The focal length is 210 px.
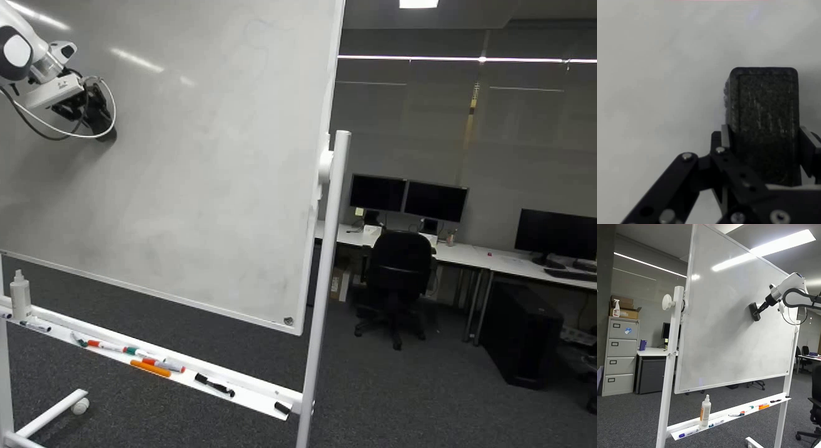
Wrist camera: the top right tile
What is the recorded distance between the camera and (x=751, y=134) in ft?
0.505

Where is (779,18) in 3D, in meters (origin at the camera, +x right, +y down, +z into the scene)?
(0.077, -0.101, 0.226)

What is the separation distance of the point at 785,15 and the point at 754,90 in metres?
0.125

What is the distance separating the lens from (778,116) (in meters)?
0.154

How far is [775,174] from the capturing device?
151 millimetres

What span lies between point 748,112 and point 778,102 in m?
0.024

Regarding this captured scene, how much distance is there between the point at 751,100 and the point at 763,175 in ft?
0.178

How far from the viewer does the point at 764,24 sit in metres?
0.228

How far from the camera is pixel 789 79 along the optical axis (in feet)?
0.513

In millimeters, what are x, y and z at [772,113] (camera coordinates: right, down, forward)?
(47, 1, 155)

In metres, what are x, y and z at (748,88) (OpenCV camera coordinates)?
(0.029, -0.018, 0.157)

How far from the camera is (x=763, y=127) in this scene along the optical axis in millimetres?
154

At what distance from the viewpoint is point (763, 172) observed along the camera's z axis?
0.496 ft

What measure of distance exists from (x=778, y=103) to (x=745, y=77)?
0.102ft

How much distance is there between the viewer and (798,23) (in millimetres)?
230

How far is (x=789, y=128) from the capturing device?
153mm

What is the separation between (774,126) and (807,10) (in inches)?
6.41
